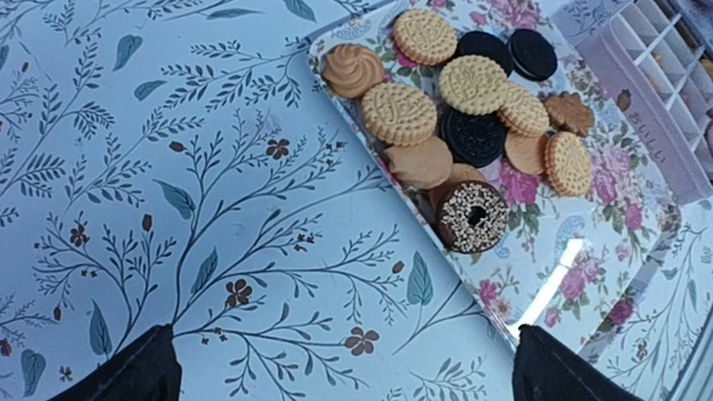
Prompt: Looking at this photo, what's the depth of the brown cookie located at x=571, y=115? Use millimeters.
Response: Roughly 274 mm.

Prompt: Horizontally speaking, is the brown cookie located at x=571, y=115 right of the tool tip? Yes or no?
Response: Yes.

Prompt: What is the Euclidean distance from the gripper fingertips to the flowered tray located at x=563, y=265? Use millimeters.
Response: Roughly 219 mm.

